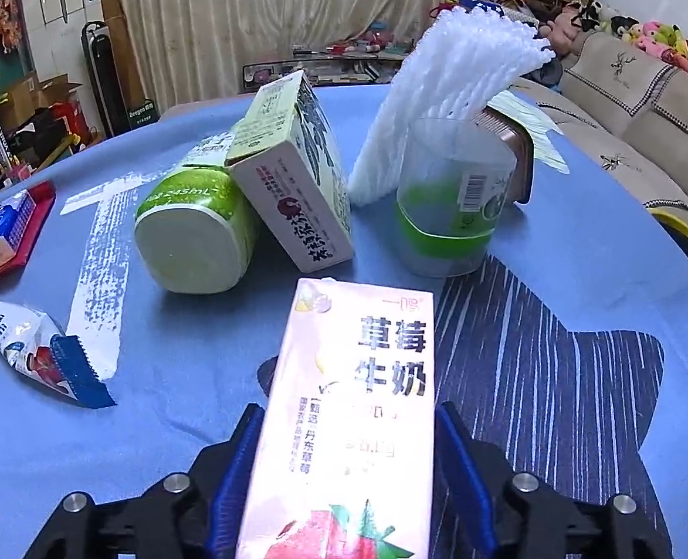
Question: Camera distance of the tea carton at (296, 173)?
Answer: roughly 139 mm

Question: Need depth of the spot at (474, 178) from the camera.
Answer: roughly 141 mm

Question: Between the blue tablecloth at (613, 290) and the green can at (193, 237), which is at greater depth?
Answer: the blue tablecloth

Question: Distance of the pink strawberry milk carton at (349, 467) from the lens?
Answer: roughly 84 mm

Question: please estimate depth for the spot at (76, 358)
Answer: roughly 113 mm

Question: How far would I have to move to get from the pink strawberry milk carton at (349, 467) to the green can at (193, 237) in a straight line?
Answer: roughly 107 mm

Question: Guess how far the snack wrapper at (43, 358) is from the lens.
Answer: roughly 114 mm

